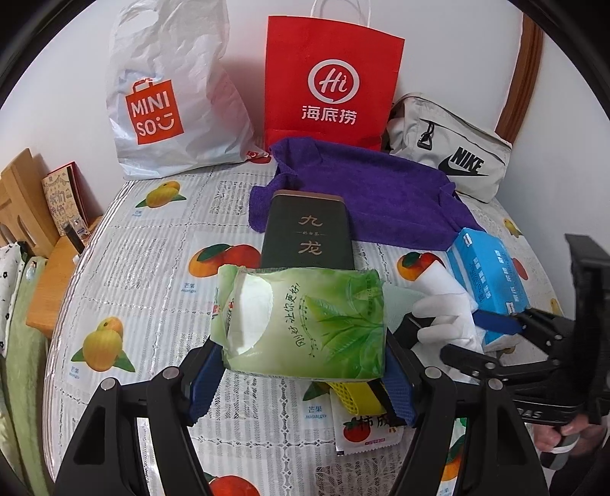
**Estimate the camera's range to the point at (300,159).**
15.0 inches.

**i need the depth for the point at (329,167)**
15.3 inches.

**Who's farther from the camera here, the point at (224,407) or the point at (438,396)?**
The point at (224,407).

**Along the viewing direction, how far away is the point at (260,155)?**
15.7 inches.

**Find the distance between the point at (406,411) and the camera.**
2.5 inches.

